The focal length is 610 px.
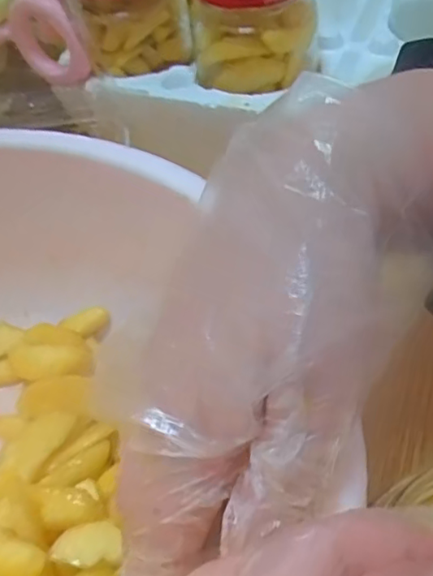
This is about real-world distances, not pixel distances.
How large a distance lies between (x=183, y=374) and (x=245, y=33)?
0.267 meters

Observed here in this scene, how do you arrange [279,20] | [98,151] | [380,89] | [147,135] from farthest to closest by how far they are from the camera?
1. [147,135]
2. [279,20]
3. [98,151]
4. [380,89]

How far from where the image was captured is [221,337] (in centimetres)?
16.8

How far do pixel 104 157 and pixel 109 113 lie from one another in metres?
0.147

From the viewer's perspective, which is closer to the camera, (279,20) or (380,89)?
(380,89)

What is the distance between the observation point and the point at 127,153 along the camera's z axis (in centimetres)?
28.2

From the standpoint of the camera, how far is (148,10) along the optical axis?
394 mm

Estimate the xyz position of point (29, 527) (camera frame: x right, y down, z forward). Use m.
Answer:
(-0.071, 0.091, 0.234)

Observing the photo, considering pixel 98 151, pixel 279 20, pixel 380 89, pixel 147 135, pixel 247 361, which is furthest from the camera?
pixel 147 135

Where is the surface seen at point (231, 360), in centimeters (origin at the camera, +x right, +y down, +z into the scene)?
(0.4, 2.0, 16.4)

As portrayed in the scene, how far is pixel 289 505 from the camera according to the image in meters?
0.160

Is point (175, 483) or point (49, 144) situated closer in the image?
point (175, 483)

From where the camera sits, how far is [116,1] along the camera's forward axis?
387mm

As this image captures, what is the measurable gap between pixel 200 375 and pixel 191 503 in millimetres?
36

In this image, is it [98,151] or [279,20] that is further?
[279,20]

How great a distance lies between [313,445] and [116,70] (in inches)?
13.14

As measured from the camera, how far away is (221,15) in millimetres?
366

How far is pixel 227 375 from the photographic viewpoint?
0.165 meters

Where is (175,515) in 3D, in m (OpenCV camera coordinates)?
(-0.011, 0.064, 0.172)

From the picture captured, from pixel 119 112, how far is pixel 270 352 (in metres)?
0.295

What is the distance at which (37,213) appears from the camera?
0.318 meters

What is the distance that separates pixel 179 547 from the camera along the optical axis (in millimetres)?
175
